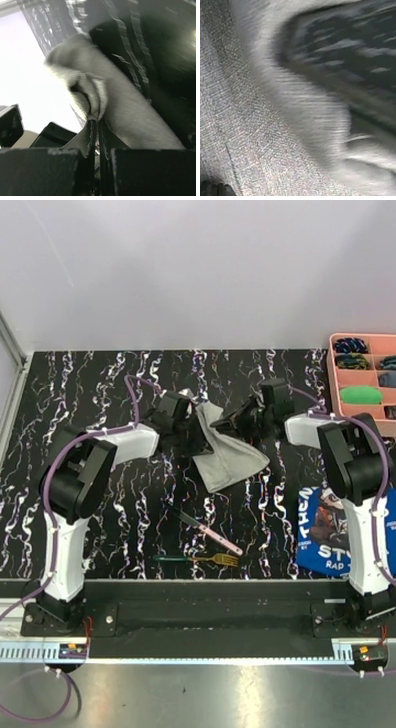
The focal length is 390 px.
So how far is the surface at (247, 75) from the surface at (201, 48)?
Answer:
2.2 cm
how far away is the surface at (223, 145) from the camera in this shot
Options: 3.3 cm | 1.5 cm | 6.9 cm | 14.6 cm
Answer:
14.6 cm
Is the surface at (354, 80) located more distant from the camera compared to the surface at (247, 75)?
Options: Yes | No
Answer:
No
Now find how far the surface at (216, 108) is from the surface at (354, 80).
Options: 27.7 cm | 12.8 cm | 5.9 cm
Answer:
5.9 cm
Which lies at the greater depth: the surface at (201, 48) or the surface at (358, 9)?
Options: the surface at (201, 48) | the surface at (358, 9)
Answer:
the surface at (201, 48)
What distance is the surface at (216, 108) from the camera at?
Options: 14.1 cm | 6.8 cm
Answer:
14.1 cm
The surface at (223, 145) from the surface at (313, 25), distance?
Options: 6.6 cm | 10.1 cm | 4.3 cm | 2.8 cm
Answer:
6.6 cm
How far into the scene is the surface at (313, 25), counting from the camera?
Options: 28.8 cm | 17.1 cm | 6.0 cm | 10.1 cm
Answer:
10.1 cm
